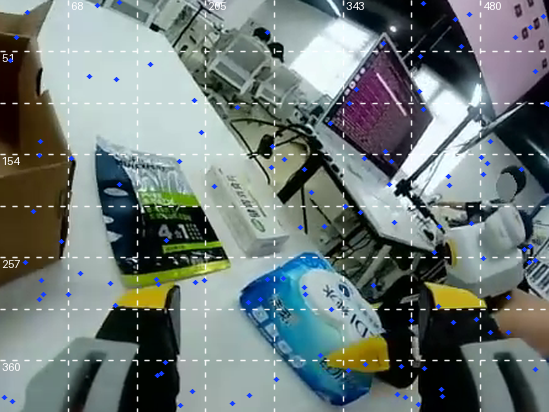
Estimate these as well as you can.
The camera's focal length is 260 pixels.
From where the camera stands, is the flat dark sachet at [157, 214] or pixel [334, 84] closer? flat dark sachet at [157, 214]
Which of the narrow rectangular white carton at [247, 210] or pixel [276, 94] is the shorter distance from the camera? narrow rectangular white carton at [247, 210]
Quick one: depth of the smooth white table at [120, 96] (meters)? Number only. 0.32
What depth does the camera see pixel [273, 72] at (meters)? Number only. 2.86
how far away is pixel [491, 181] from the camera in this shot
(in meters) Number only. 3.07
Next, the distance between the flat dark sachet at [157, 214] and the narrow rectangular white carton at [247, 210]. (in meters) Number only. 0.11
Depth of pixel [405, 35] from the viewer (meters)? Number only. 3.25
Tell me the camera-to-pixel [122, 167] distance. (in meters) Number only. 0.23
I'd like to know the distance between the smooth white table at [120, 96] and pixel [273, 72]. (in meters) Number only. 2.94
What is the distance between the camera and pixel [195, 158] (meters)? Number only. 0.36
